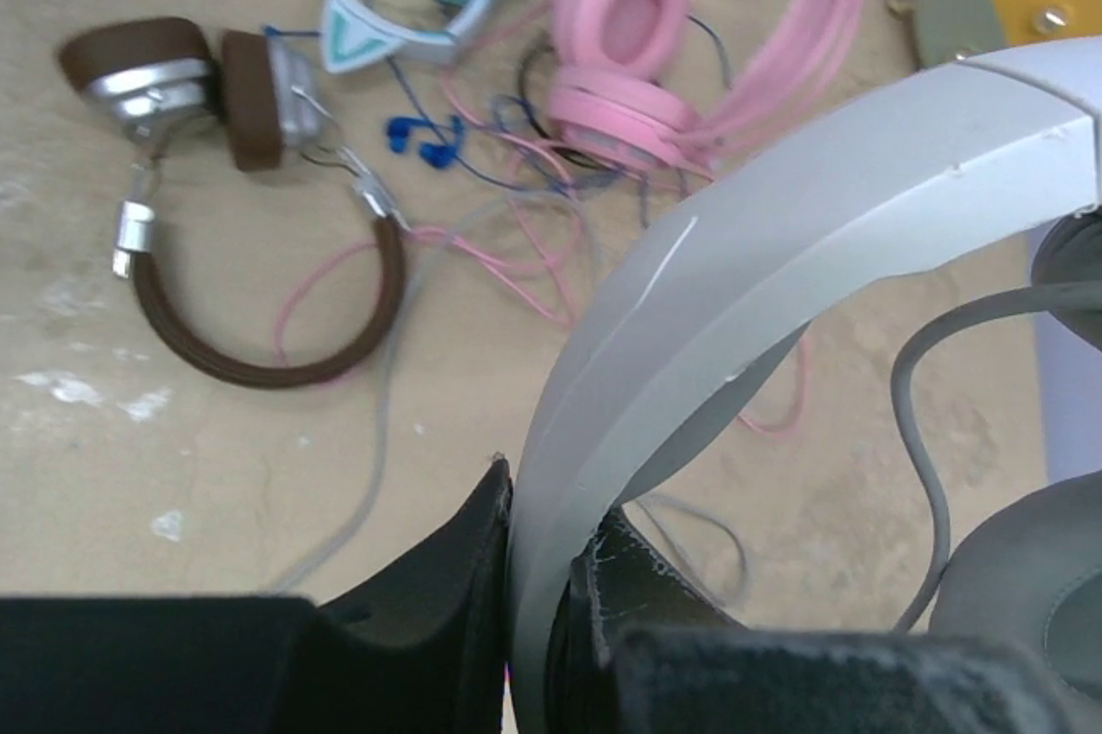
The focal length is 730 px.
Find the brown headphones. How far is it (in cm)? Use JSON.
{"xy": [144, 70], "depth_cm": 36.8}
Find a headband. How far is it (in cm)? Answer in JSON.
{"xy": [1064, 127], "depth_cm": 7.0}
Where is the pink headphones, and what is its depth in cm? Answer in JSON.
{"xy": [626, 120], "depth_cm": 45.2}
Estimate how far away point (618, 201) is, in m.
0.555
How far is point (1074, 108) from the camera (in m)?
0.071
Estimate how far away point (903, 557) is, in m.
0.640
